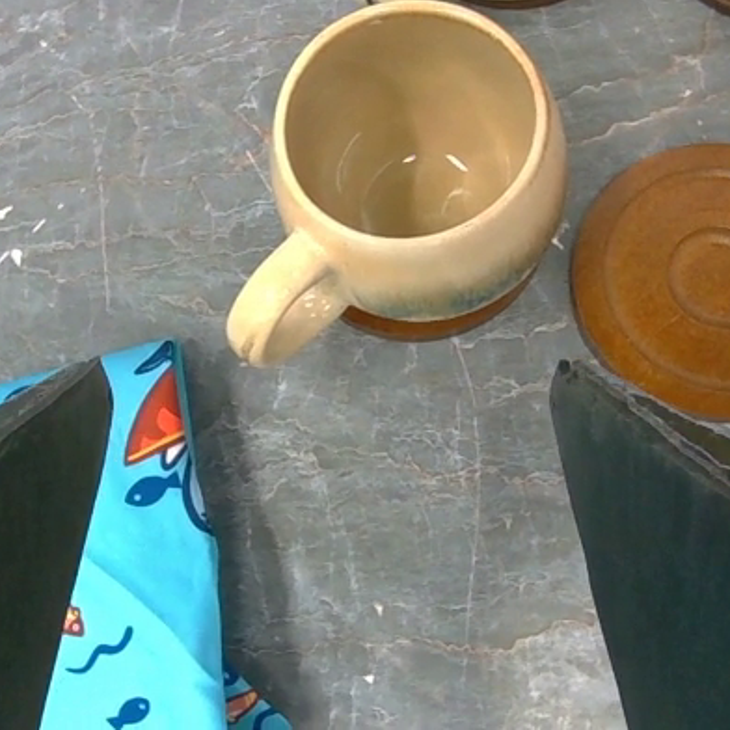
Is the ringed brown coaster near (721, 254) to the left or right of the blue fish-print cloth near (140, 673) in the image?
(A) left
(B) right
B
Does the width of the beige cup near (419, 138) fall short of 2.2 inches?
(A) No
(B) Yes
A
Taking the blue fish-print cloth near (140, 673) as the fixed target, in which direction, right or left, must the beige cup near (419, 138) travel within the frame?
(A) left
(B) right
A
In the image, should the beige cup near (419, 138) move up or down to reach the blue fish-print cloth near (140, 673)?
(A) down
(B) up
A
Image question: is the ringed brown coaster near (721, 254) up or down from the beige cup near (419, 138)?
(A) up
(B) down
B
